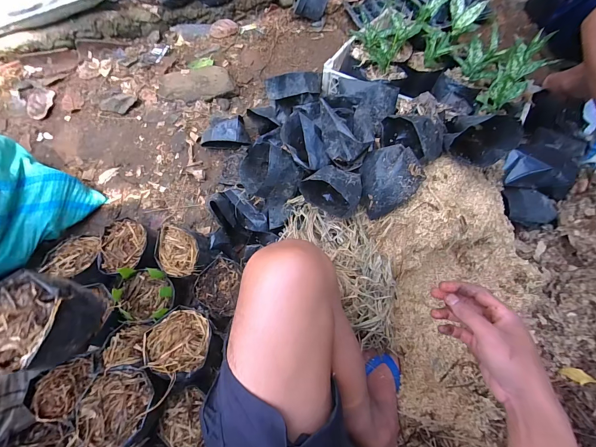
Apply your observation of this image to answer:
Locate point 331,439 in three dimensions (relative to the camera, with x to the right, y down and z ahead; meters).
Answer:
(0.039, 0.253, 0.343)

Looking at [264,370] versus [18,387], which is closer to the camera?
[264,370]

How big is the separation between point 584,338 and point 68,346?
873 millimetres

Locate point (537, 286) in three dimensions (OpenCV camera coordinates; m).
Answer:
(0.515, 0.135, 0.629)

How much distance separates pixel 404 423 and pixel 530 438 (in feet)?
1.078

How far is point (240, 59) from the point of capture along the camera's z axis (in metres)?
1.068

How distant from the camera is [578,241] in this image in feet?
2.271

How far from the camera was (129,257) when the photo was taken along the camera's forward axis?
2.071ft

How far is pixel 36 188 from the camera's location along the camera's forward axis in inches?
26.33

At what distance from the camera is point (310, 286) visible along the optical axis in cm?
32.5

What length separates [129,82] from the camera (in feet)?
3.279

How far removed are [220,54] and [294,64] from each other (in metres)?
0.273

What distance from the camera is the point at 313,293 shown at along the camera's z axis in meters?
0.326

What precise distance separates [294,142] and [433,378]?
604 millimetres

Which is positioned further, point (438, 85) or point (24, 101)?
point (24, 101)

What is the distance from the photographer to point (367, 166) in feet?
1.957

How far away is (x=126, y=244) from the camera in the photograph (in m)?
0.640

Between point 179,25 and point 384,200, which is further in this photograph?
point 179,25

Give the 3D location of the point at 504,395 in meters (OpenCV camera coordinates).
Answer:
(0.237, 0.197, 0.335)

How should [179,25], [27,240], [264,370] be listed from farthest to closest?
[179,25] → [27,240] → [264,370]

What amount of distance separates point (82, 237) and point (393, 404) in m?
0.743

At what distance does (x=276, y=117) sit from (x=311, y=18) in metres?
0.616

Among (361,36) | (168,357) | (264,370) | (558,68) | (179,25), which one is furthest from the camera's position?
(179,25)
